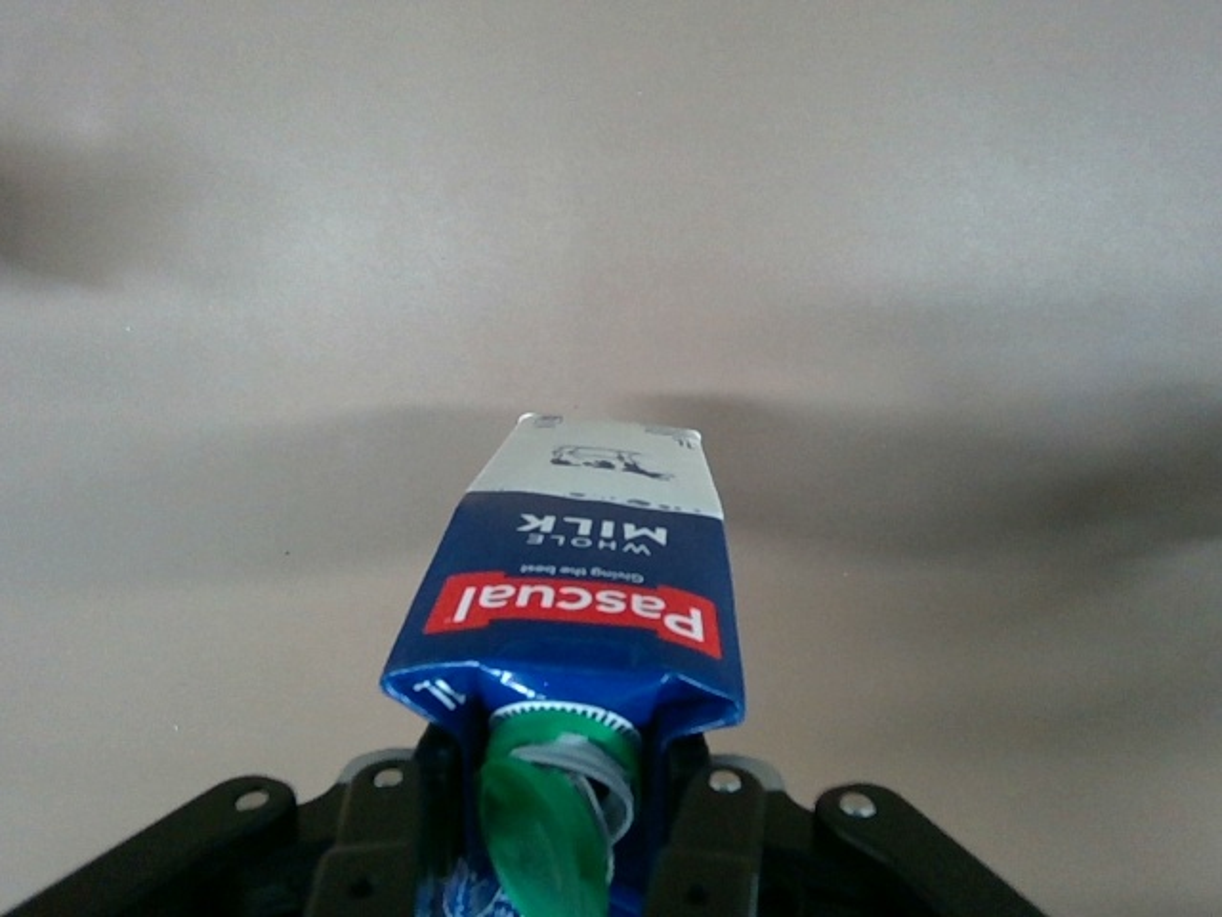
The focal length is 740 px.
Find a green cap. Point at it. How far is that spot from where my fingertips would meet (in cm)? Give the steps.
Where the fingertips would meet: at (570, 746), depth ≈ 16.4 cm
Green cap: at (545, 835), depth ≈ 11.8 cm
Forward = object depth - fingertip depth = 11.8 - 16.4 = -4.6 cm
Right of the fingertips ≈ -0.1 cm
Down from the fingertips ≈ -0.3 cm
Straight-line distance = √(forward² + right² + down²) = √((-4.6)² + (-0.1)² + (-0.3)²) = 4.6 cm
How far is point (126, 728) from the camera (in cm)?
49.3
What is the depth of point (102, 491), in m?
0.455
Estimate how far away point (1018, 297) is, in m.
0.427
